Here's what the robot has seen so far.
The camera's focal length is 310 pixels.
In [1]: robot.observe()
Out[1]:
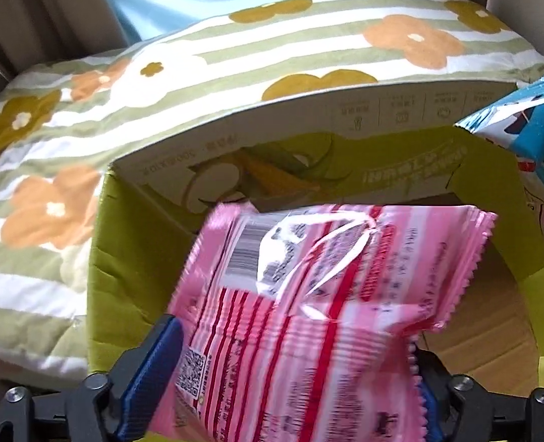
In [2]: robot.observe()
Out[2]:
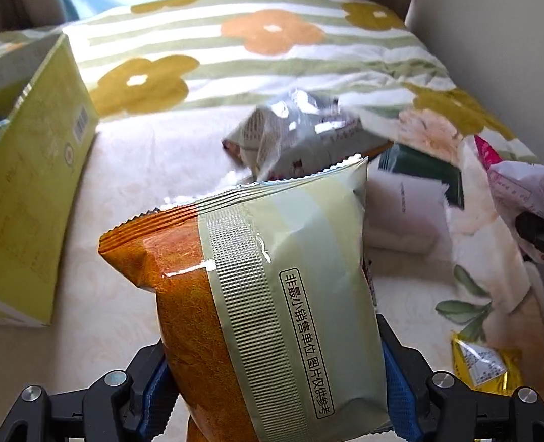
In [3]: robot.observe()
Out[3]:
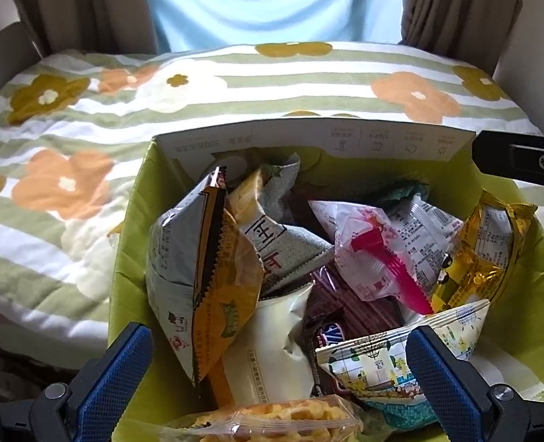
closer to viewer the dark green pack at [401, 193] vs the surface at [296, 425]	The surface at [296, 425]
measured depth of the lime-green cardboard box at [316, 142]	264 millimeters
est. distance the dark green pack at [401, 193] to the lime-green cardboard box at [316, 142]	91 millimeters
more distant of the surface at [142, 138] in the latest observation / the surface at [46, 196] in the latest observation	The surface at [142, 138] in the latest observation
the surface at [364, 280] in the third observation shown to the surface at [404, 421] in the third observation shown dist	94 millimeters
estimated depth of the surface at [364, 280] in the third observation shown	191 millimeters
